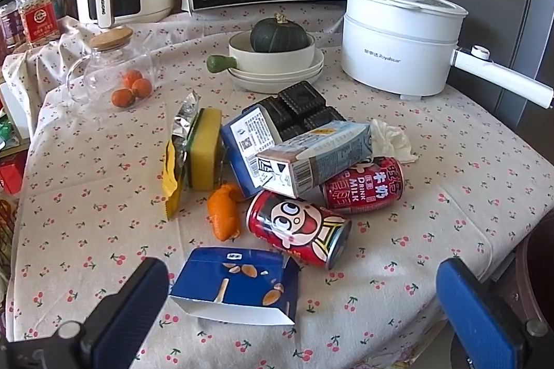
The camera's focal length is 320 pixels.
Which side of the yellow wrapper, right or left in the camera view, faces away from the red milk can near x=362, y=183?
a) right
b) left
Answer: b
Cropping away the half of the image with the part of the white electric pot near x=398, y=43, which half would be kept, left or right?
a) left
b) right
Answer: a
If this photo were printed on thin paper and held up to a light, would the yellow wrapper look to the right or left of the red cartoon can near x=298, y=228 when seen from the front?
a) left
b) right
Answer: a
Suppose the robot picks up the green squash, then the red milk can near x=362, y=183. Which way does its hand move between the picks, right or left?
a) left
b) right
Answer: b
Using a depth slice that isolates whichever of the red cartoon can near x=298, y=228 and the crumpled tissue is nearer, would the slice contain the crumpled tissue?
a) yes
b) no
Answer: b
